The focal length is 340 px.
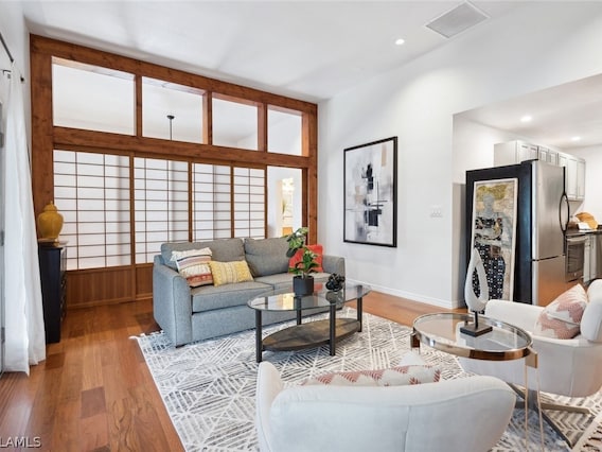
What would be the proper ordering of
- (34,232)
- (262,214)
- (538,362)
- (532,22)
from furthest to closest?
(262,214) → (532,22) → (34,232) → (538,362)

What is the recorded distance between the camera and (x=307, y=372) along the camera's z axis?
8.11 ft

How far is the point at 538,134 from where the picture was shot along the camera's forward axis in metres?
4.95

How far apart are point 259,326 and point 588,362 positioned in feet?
6.63

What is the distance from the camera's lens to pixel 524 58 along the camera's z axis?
134 inches

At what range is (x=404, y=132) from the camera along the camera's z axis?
4638mm

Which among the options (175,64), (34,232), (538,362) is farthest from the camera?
(175,64)

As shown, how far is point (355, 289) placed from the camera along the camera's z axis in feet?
10.6

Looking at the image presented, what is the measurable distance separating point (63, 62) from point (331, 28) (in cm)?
320

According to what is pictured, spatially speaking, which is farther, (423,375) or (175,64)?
(175,64)

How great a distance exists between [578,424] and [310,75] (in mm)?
4760

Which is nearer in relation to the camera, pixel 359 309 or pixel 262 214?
pixel 359 309

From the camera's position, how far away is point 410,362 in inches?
55.4

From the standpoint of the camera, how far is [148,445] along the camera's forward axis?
1.73 meters

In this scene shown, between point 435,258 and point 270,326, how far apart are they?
2.26 m

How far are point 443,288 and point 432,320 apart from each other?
7.93 ft

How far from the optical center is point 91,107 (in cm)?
605

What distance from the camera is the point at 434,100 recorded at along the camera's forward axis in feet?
14.0

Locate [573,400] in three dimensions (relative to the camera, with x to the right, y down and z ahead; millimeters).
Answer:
(1693, 1081, 2074)

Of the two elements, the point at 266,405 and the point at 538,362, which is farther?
the point at 538,362

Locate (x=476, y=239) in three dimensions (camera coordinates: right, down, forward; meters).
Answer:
(2.07, 0.16, 3.96)

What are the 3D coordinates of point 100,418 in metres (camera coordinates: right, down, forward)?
(-1.15, 1.11, 1.96)

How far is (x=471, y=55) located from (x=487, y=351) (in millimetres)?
3608
